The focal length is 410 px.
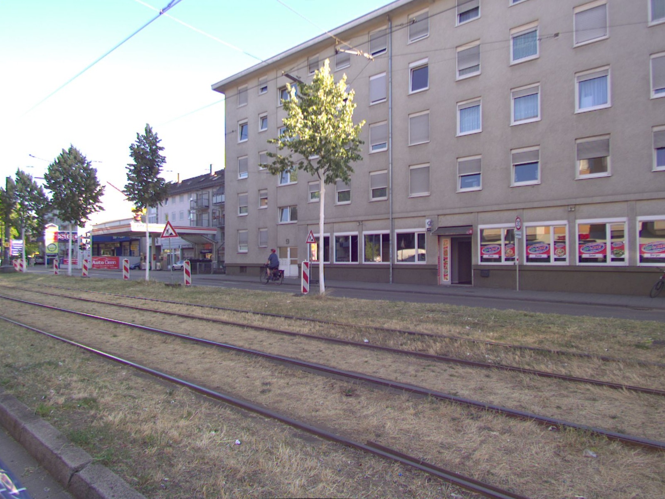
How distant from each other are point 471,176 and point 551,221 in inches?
304

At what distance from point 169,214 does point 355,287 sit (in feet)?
176

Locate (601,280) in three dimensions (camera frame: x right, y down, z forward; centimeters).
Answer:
(1075, 121, 1715)

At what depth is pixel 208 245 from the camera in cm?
5906

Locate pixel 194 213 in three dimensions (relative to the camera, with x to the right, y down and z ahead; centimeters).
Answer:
(-2088, -525, 6172)

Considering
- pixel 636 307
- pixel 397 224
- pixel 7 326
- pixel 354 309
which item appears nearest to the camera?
pixel 7 326

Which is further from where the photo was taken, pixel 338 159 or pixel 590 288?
pixel 590 288

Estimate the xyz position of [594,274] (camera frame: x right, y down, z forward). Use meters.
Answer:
(10.57, 0.97, 17.33)

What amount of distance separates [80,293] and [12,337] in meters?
11.3

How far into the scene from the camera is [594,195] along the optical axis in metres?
17.3

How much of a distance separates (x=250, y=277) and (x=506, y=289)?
17.6 metres

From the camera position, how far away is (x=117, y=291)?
17.7 meters

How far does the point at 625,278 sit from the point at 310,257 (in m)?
16.3

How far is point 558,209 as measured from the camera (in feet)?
59.5

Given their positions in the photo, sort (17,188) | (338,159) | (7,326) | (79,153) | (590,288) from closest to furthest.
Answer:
1. (7,326)
2. (338,159)
3. (590,288)
4. (79,153)
5. (17,188)

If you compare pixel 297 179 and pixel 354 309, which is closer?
pixel 354 309

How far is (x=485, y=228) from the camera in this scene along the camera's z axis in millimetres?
19981

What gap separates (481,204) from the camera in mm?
19968

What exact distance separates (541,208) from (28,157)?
22.2 m

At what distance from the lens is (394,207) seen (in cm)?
2282

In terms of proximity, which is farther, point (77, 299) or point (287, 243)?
point (287, 243)

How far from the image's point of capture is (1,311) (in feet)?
35.6

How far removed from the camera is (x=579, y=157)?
698 inches
